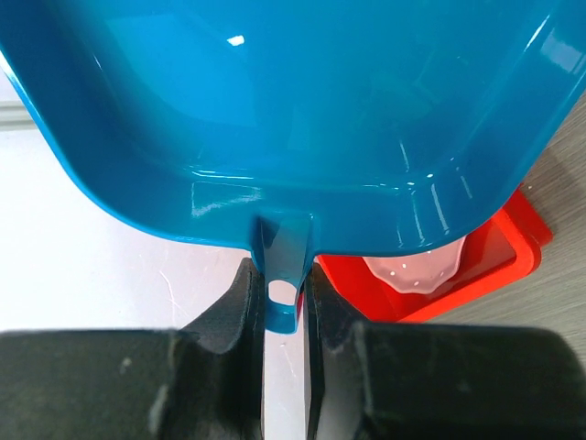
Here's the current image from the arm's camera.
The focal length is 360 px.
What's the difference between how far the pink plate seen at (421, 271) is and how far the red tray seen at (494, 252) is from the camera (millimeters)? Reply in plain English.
The difference in camera distance, the pink plate seen at (421, 271) minus the red tray seen at (494, 252), is 77 mm.
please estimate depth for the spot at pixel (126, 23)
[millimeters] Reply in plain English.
Looking through the camera, the spot at pixel (126, 23) is about 85 mm away.
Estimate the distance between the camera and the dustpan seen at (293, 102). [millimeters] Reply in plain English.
Looking through the camera, the dustpan seen at (293, 102) is about 101 mm away.
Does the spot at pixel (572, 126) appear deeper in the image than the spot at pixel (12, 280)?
no
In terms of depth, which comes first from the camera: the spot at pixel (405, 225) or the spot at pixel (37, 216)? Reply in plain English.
Checking the spot at pixel (405, 225) against the spot at pixel (37, 216), the one with less depth is the spot at pixel (405, 225).
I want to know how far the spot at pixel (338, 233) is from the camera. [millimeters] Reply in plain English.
The distance between the lens and the spot at pixel (338, 233) is 112 mm.
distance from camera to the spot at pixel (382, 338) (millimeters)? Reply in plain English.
The estimated depth of the spot at pixel (382, 338) from the camera is 35 mm.
